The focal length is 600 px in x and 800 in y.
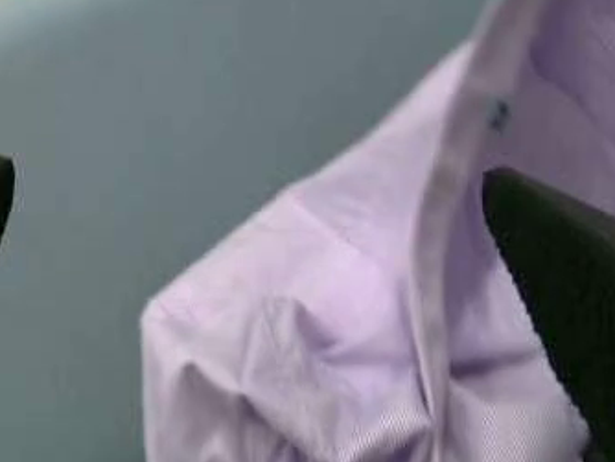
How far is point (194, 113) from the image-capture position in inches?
23.02

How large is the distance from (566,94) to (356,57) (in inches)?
11.85

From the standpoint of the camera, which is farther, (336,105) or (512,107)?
(336,105)

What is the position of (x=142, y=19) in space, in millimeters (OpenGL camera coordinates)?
(-158, 151, -546)

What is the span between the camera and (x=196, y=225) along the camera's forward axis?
608 mm

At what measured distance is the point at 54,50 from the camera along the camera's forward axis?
51.3 cm

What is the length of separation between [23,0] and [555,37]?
0.43 meters

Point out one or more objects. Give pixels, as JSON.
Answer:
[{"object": "shirt", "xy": [387, 350]}]

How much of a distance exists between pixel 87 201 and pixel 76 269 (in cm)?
5.2

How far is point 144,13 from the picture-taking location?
547 mm

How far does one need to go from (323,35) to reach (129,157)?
0.23 m

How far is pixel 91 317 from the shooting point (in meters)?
0.57

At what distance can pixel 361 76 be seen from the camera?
0.66 m

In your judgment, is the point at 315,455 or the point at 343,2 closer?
the point at 315,455

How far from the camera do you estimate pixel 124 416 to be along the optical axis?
60.5 cm

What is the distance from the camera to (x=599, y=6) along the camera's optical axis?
0.37 m

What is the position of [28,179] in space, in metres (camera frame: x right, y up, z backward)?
(-0.260, 0.035, -0.520)

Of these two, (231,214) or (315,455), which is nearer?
(315,455)
